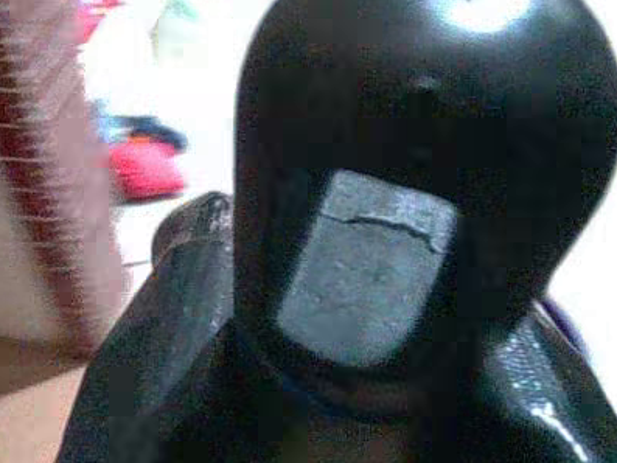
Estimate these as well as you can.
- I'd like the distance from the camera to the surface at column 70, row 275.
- About 850 mm.
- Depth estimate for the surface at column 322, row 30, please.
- About 59 mm.
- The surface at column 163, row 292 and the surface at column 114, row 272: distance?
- About 967 mm.
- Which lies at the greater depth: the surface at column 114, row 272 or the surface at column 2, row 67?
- The surface at column 114, row 272.
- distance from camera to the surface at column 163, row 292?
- About 69 mm.
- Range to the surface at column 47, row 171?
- About 723 mm.
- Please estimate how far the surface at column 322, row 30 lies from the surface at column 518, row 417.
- About 41 mm.
